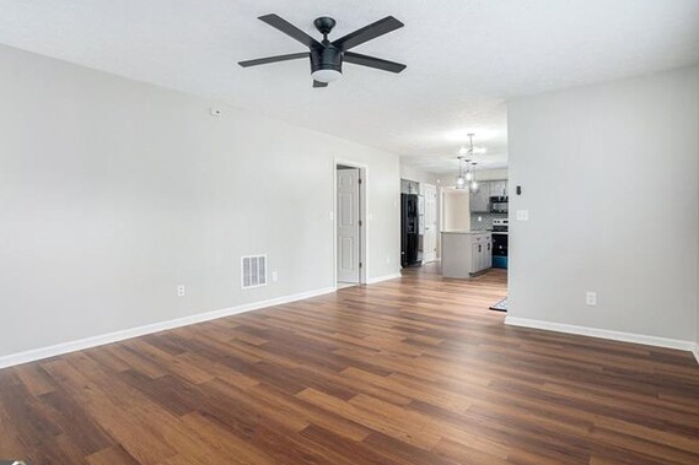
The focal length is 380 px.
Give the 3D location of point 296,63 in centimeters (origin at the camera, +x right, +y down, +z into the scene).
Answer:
(-45, -145, 325)

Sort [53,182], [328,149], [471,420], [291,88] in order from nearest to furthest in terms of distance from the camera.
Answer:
[471,420], [53,182], [291,88], [328,149]

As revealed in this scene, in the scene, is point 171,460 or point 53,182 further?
point 53,182

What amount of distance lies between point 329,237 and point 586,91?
3813 millimetres

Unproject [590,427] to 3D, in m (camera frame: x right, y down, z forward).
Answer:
(1.30, 1.05, 2.09)

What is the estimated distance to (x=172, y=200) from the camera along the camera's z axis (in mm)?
4002

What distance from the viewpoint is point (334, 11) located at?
2392 mm

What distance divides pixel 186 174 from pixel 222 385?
2400mm

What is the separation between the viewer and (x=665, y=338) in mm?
3443

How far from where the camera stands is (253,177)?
4.84 metres

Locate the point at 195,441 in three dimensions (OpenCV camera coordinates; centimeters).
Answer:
(-79, 107, 199)

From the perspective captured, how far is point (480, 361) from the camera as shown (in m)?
3.08

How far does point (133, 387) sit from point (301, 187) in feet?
11.4

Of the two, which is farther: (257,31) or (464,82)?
(464,82)

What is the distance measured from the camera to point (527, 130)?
13.3 feet

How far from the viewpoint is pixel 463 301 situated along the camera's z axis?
5.35 m

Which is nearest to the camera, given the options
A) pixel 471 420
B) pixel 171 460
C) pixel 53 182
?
pixel 171 460

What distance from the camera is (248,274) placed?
4.83 metres

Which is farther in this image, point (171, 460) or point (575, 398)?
point (575, 398)

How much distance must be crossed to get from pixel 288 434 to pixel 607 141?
3.76m

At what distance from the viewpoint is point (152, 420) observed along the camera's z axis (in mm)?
2192

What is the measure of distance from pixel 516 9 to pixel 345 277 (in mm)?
5303

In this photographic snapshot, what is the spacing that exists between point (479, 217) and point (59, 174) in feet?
30.7
